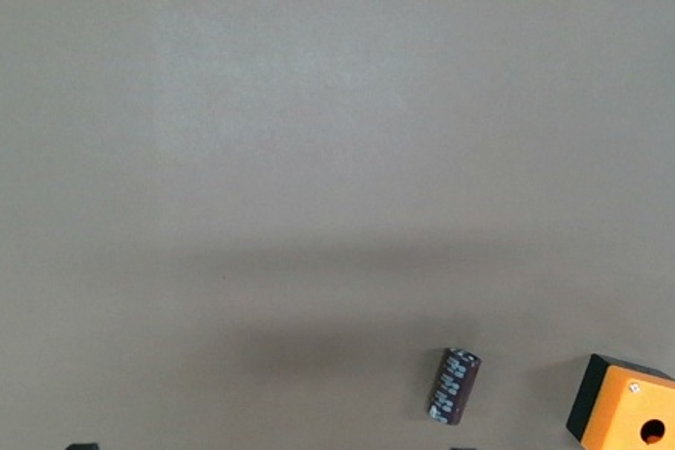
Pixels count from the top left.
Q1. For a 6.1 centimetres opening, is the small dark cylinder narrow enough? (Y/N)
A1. Y

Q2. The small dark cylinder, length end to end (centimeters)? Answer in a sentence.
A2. I'd guess 6.6 centimetres.

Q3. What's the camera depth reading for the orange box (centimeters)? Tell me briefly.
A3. Roughly 47.9 centimetres.

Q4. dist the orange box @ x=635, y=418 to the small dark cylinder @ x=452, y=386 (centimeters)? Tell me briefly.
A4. Around 14.8 centimetres, point to point.

